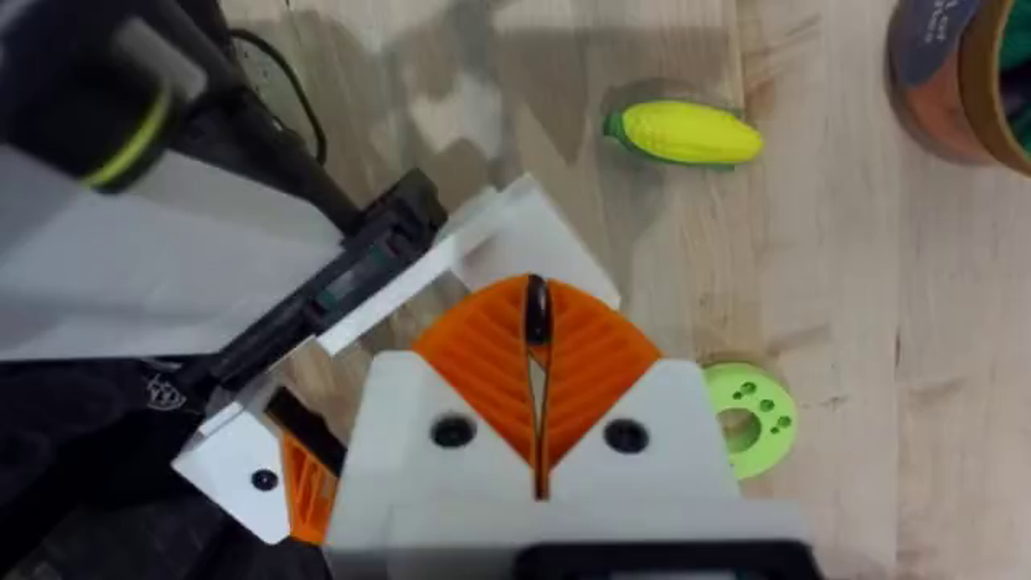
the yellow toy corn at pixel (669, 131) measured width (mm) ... 33
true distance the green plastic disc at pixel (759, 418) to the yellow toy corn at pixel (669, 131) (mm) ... 204
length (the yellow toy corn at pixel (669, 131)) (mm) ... 88
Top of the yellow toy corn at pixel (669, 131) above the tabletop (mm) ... 30
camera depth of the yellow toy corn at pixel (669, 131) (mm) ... 319
